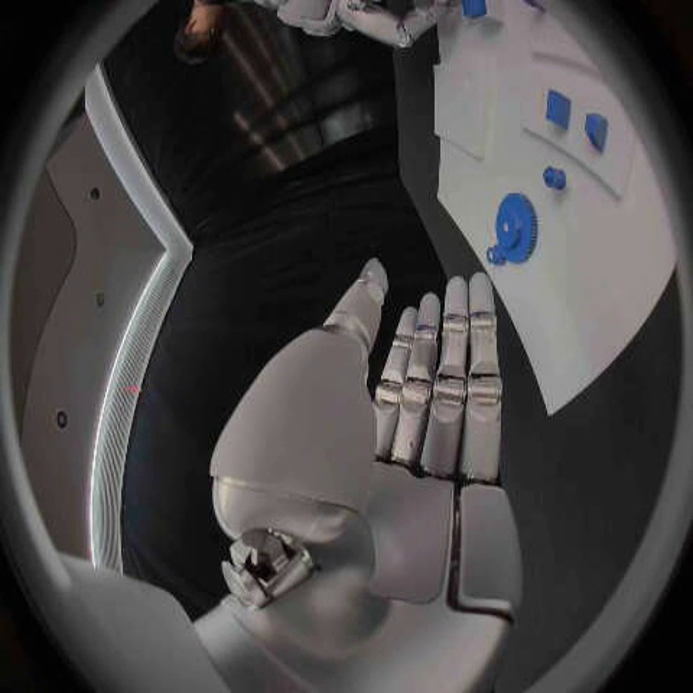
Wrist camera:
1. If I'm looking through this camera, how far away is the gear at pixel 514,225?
around 13.4 cm
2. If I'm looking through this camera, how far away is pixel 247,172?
around 125.2 cm
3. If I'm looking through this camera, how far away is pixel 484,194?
around 18.6 cm
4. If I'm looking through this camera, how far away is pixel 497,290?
around 20.8 cm
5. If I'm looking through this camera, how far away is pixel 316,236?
around 111.6 cm
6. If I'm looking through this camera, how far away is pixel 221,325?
around 101.1 cm
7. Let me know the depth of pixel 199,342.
around 100.6 cm
